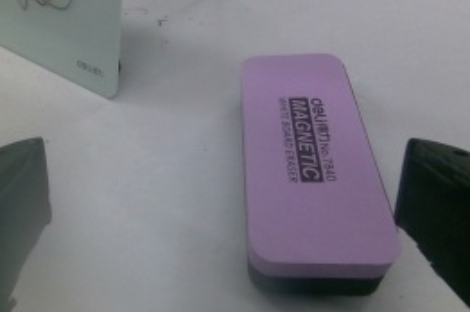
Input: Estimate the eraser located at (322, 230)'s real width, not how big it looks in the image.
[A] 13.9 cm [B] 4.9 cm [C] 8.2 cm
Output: B
